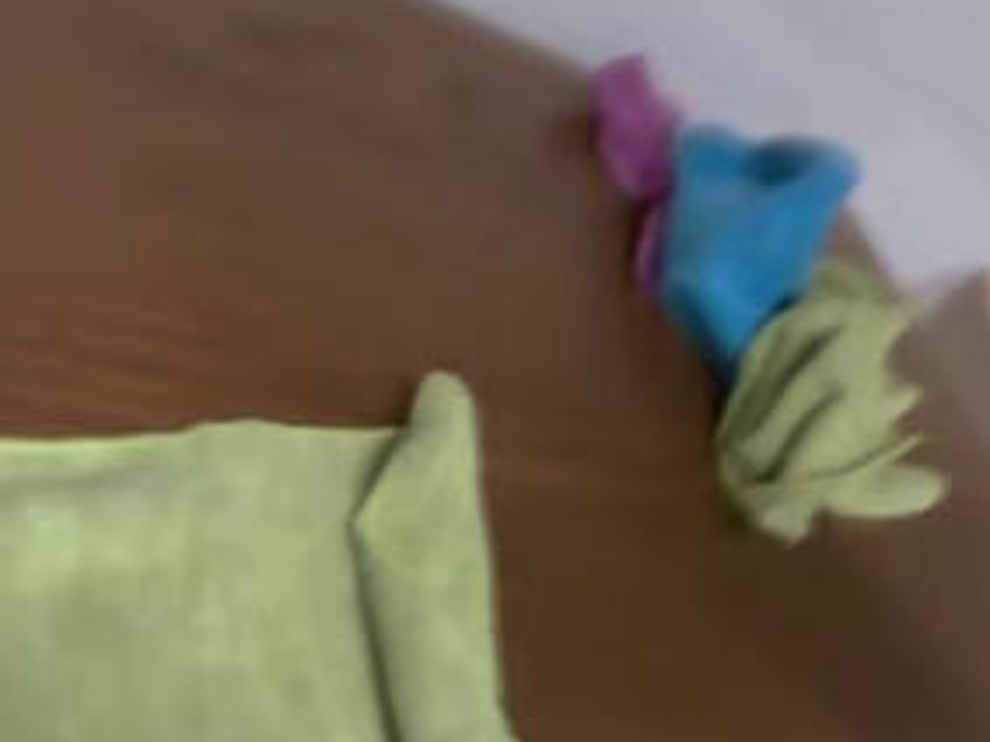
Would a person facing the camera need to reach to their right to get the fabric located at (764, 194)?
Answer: no
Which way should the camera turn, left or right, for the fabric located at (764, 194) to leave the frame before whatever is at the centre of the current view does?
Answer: left
